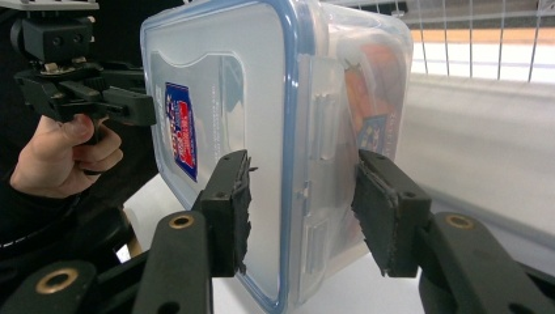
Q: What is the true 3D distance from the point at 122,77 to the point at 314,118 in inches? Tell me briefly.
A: About 9.3 in apart.
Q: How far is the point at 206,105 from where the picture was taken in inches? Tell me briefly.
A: The depth is 6.7 in.
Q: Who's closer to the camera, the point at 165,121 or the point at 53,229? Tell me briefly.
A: The point at 165,121, it seems.
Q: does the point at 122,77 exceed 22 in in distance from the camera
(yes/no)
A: no
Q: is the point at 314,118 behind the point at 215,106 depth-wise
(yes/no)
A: no
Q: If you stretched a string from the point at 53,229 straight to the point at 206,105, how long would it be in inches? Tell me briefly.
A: I'd say 11.1 in.
